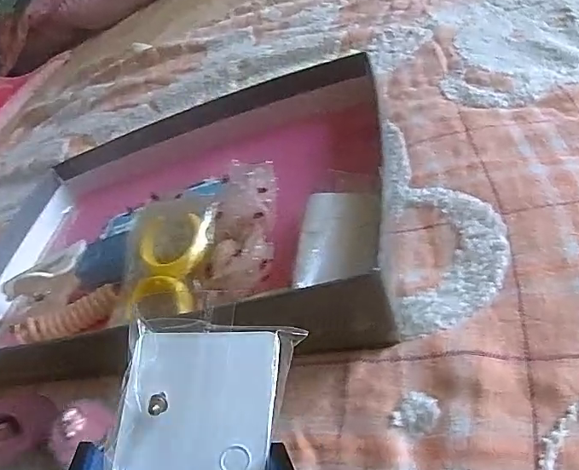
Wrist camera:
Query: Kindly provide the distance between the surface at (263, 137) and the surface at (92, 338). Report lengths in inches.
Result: About 8.4 inches apart.
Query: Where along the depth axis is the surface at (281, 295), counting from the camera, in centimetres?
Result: Roughly 19.9 centimetres.
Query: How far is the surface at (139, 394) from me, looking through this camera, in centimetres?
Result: 12.3 centimetres from the camera.
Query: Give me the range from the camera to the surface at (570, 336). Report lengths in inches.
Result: Around 7.2 inches.
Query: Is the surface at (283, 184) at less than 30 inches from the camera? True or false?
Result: True.
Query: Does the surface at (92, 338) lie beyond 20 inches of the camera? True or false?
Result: False.
